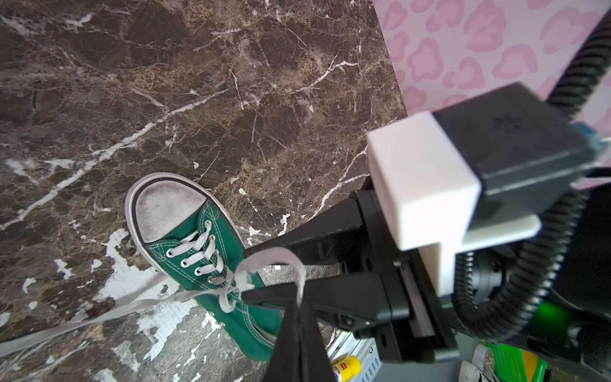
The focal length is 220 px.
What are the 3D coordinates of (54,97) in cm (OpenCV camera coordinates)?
(-25.0, -8.8, 20.3)

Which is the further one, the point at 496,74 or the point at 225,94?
the point at 496,74

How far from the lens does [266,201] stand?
32.7 cm

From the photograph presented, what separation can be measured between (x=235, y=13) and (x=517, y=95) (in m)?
0.37

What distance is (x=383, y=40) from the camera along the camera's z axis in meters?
0.52

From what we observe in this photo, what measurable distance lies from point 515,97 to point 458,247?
0.05 m

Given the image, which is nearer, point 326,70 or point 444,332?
point 444,332

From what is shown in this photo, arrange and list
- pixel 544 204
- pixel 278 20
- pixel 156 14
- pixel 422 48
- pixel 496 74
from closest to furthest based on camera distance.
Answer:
1. pixel 544 204
2. pixel 156 14
3. pixel 278 20
4. pixel 496 74
5. pixel 422 48

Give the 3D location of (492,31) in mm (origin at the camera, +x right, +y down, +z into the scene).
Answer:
(376, -300, 450)

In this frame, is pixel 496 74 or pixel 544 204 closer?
pixel 544 204

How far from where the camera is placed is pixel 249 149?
0.32m

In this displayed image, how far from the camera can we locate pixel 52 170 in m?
0.20

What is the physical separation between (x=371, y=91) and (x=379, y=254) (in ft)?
1.47

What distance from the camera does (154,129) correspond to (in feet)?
0.82

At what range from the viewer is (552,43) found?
1.337 feet

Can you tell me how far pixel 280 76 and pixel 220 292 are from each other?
0.31 m

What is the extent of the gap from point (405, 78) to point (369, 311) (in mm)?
635

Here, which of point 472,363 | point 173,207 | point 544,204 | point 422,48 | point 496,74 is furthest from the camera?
point 472,363

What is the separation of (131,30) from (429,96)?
0.62 metres

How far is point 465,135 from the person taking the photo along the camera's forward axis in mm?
65

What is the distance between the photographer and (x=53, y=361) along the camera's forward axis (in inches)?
7.61

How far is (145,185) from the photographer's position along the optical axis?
0.692 ft

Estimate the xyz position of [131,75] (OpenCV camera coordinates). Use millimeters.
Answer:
(-201, -125, 239)
